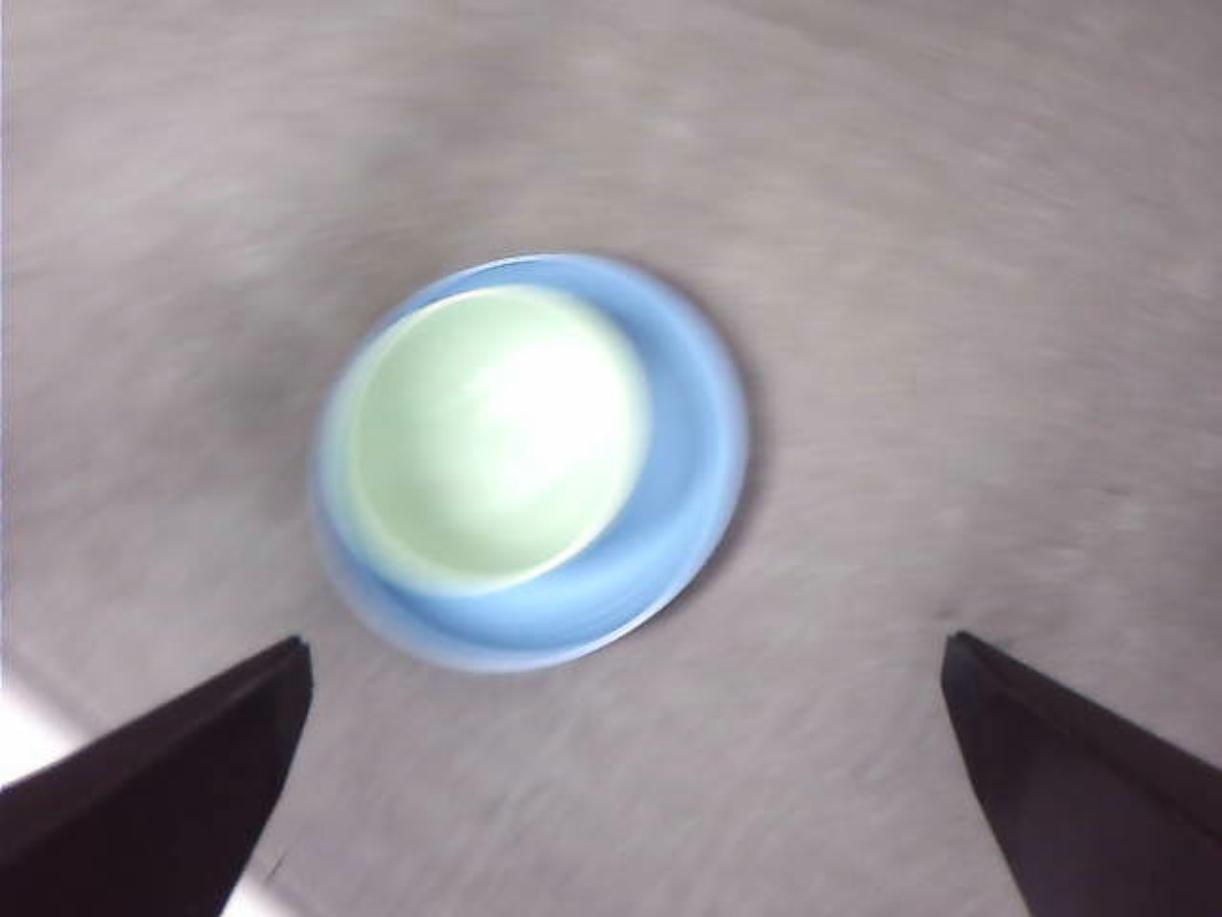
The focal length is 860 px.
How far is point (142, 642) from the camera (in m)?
0.43
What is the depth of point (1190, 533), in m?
0.35
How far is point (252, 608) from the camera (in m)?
0.43
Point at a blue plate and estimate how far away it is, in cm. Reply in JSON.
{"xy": [541, 621], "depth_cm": 38.2}
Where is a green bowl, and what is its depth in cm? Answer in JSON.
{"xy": [493, 421], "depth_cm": 41.7}
